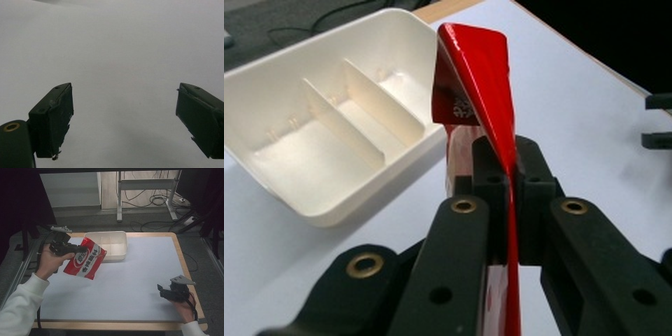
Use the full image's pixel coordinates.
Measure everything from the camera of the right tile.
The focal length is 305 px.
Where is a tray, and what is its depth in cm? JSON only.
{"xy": [228, 113], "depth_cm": 27.7}
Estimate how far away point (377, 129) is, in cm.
37.0
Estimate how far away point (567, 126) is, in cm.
45.0
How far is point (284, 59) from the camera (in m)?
0.289
